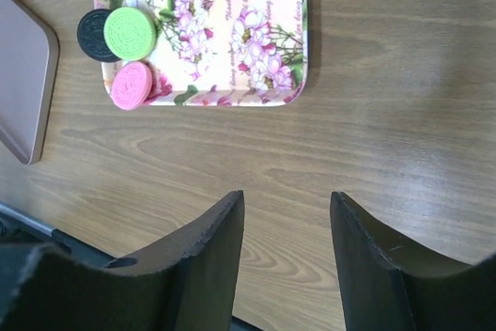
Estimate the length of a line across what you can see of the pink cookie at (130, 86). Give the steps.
Actual size: about 4.5 cm
Opposite edges: (120, 108), (143, 63)
Apparent size = sqrt((143 - 120)^2 + (108 - 63)^2) = 51 px
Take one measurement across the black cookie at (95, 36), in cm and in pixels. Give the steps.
Actual size: about 4.3 cm
Opposite edges: (92, 11), (99, 60)
Apparent size = sqrt((99 - 92)^2 + (60 - 11)^2) = 49 px
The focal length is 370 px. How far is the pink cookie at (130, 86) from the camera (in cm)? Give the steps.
Depth = focal length * actual size / apparent size = 370 * 4.5 / 51 = 32.6 cm
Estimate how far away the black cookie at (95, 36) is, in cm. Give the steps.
Depth = focal length * actual size / apparent size = 370 * 4.3 / 49 = 32.5 cm
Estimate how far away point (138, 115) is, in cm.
35.2
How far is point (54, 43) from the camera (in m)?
0.393
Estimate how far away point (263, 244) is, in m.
0.304
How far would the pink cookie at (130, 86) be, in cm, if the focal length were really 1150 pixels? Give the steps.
Depth = focal length * actual size / apparent size = 1150 * 4.5 / 51 = 101.5 cm
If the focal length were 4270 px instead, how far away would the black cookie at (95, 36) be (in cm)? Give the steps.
Depth = focal length * actual size / apparent size = 4270 * 4.3 / 49 = 374.7 cm
